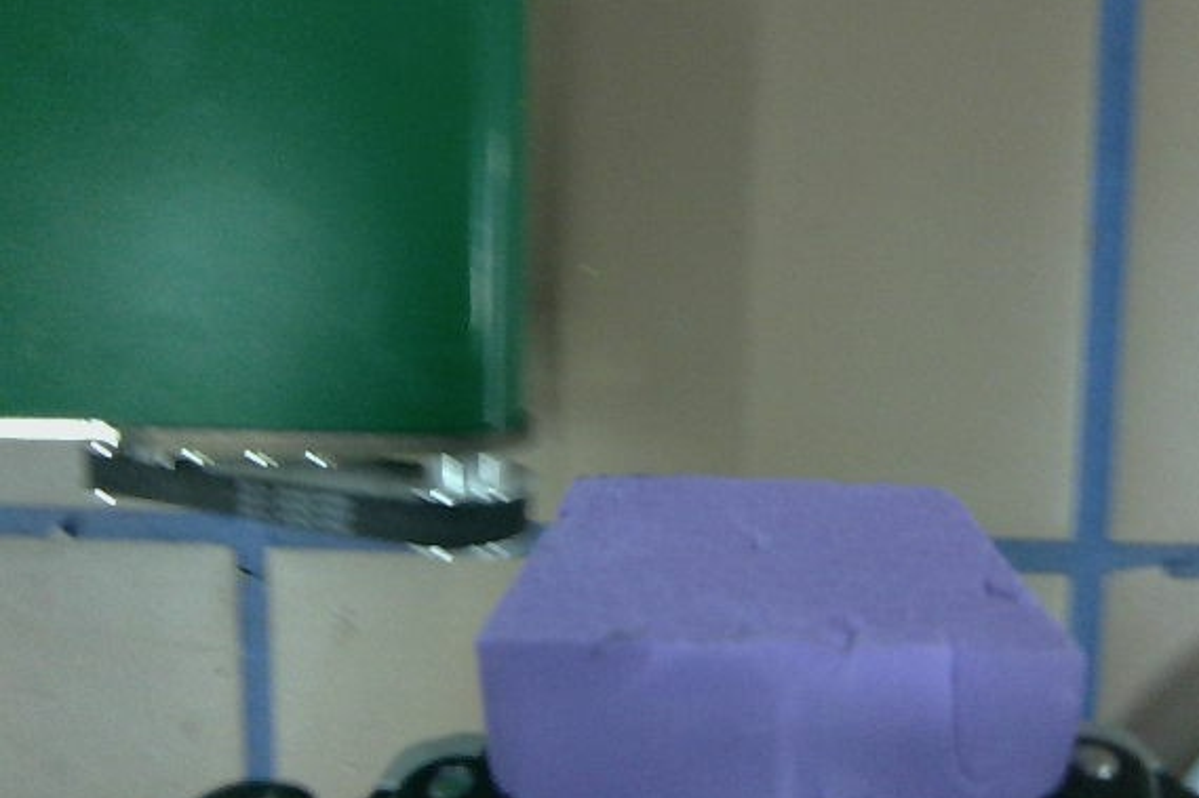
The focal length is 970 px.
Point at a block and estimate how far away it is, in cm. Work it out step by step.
Location: (780, 645)
Edge pixels: (479, 650), (1077, 650)
Apparent span = 1077 - 479 = 598 px
Actual span ≈ 6.5 cm
Depth = focal length × actual span / apparent span = 970 × 6.5 / 598 = 10.5 cm
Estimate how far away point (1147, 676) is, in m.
0.273
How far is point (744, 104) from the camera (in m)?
0.263
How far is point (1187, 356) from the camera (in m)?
0.261
